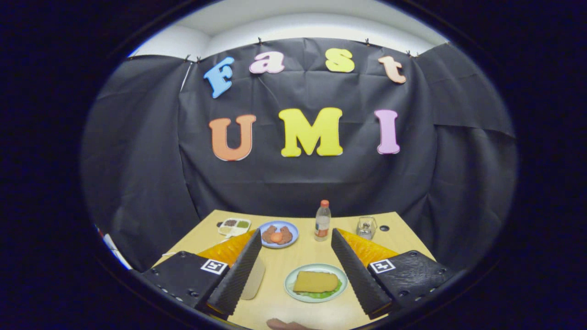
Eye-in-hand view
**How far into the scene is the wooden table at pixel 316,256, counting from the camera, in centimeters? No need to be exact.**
47 cm

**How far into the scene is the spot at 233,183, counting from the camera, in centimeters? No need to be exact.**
87 cm

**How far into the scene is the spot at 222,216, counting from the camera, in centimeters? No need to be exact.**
77 cm

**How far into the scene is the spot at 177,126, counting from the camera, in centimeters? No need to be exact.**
77 cm

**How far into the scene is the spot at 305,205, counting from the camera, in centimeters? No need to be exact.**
89 cm

